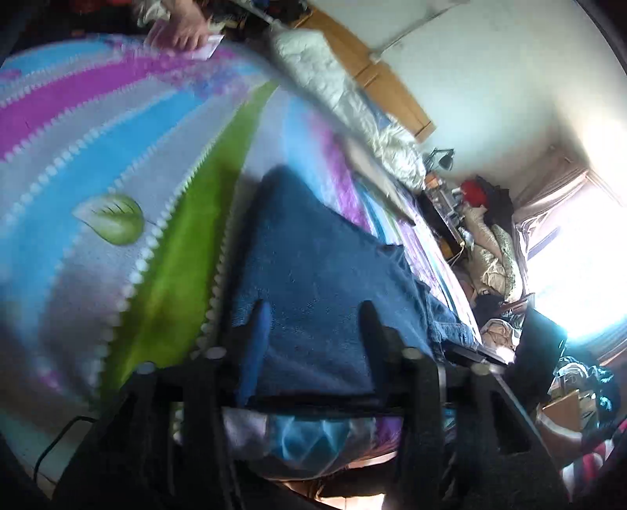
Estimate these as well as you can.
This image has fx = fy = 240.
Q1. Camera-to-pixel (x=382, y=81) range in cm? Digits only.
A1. 135.6

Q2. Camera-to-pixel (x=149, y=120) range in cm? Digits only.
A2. 17.8

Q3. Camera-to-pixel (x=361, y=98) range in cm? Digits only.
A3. 112.0

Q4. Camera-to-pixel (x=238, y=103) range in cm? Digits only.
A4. 36.1

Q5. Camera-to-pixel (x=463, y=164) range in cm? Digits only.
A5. 175.3

